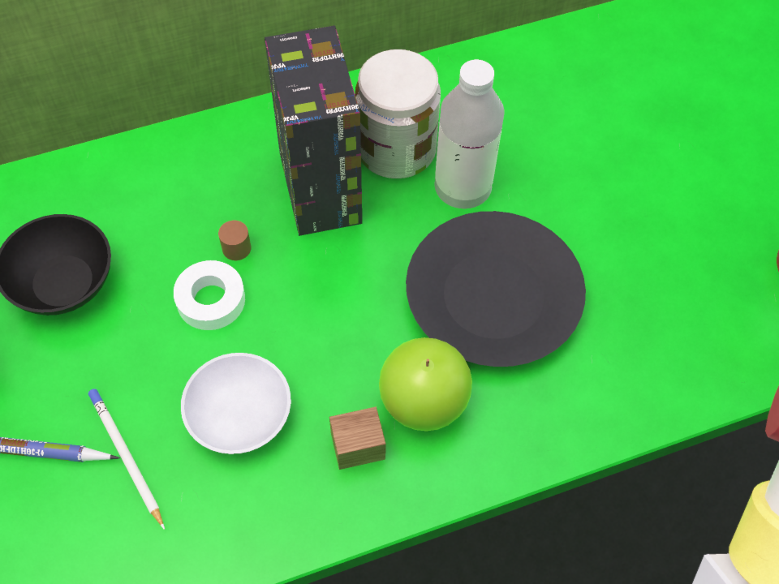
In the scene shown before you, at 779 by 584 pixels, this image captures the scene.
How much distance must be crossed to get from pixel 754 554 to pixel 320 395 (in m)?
0.445

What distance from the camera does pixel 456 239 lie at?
39.59 inches

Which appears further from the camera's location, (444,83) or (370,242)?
(444,83)

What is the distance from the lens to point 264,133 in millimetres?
1084

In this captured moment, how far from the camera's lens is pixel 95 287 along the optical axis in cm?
94.5

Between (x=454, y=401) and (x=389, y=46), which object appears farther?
(x=389, y=46)

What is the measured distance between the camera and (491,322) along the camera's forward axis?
3.185 feet

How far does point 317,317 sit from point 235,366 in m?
0.094

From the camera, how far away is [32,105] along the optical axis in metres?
1.271

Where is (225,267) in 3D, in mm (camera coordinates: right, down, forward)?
(-156, -23, 980)

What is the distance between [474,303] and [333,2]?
1.697 feet

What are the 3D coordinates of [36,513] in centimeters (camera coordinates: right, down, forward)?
(-30.0, 18.8, 88.0)

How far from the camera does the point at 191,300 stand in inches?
37.87

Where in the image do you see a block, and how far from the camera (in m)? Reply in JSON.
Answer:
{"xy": [358, 438], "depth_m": 0.876}

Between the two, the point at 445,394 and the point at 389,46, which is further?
the point at 389,46

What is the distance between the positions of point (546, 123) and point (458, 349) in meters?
0.295

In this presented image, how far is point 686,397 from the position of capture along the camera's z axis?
3.082 ft

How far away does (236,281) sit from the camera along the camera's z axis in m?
0.973
